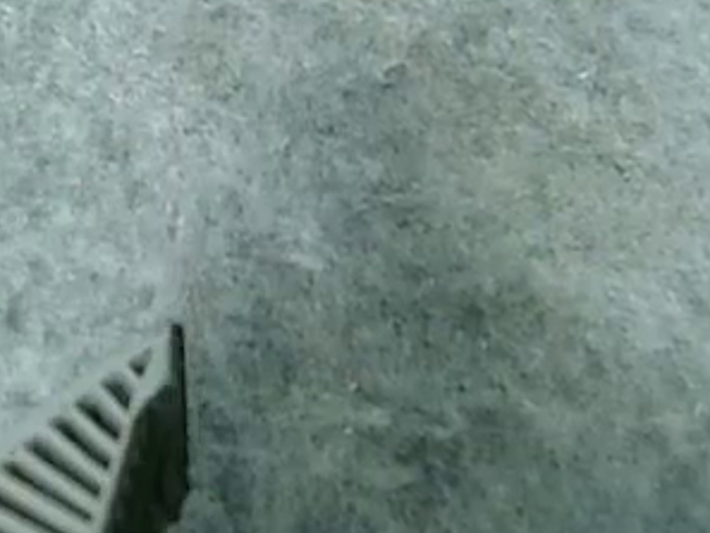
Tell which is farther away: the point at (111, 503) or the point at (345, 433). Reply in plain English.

Of the point at (111, 503) and the point at (345, 433), the one with the larger depth is the point at (345, 433).

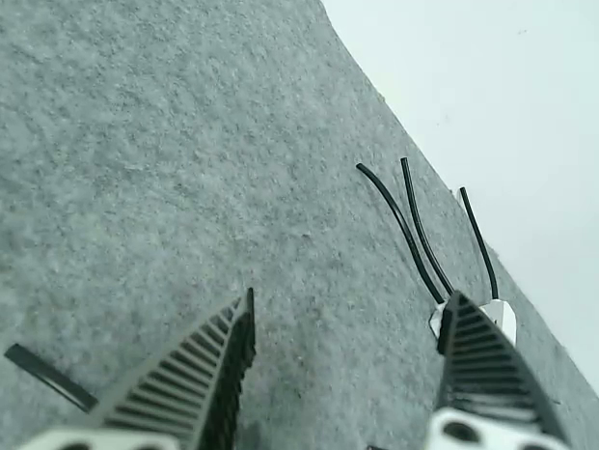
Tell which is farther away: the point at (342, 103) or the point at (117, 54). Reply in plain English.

Of the point at (342, 103) and the point at (117, 54), the one with the larger depth is the point at (342, 103).

